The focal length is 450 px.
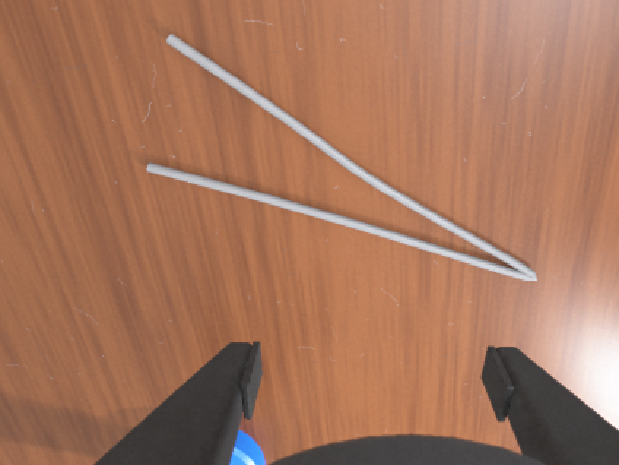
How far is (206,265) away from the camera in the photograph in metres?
0.297

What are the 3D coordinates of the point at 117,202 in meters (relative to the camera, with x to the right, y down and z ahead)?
(-0.113, -0.017, 0.284)

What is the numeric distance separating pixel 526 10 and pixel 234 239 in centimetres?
20.5

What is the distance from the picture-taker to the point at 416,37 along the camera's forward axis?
235 millimetres

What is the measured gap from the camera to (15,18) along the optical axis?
0.249 m

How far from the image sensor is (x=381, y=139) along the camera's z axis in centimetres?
25.7

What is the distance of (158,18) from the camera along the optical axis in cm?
24.3

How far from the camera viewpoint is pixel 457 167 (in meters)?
0.259

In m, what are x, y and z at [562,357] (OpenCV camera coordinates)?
(0.186, 0.091, 0.307)

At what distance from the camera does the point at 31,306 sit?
0.318 m

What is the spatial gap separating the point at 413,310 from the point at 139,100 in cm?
20.8

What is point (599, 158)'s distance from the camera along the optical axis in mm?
250

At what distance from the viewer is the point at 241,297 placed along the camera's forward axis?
305mm

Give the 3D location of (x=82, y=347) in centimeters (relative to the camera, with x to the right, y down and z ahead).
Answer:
(-15.6, 8.1, 32.9)

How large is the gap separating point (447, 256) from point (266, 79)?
5.83 inches

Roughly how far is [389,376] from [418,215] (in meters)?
0.128
